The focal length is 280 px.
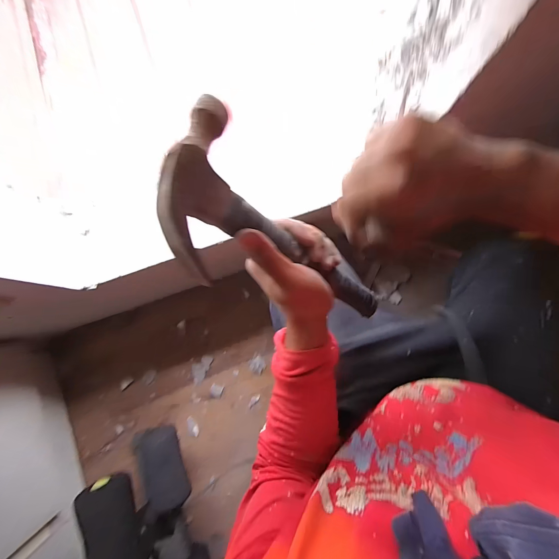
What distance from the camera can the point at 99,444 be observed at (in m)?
0.747

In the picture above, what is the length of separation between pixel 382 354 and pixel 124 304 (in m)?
0.605

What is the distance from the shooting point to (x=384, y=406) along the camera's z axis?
0.403m

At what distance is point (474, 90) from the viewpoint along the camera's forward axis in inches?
37.98

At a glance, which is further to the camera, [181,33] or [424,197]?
[181,33]

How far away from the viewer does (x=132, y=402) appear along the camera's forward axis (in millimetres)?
768

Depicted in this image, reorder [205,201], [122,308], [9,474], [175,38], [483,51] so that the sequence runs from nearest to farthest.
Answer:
[205,201] < [483,51] < [9,474] < [122,308] < [175,38]

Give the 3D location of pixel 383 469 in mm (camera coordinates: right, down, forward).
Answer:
(113, 206, 307)

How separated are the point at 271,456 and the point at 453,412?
9.28 inches

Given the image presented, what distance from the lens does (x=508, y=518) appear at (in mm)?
127

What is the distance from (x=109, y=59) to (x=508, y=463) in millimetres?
1868

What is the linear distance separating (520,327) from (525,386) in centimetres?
11.9

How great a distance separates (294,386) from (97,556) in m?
0.460

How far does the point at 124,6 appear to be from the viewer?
4.540 feet

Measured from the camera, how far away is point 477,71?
0.276 m

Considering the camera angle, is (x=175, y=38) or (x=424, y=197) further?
(x=175, y=38)

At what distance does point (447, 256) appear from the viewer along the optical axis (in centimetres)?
78.7

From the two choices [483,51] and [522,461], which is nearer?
[522,461]

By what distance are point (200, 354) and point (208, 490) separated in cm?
34.6

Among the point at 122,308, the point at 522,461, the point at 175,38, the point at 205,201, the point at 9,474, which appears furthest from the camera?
the point at 175,38

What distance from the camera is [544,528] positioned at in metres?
0.119

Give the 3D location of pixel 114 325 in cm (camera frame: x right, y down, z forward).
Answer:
(-43.2, 12.2, 74.2)

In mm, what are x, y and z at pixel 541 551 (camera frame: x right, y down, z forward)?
(106, 110, 114)
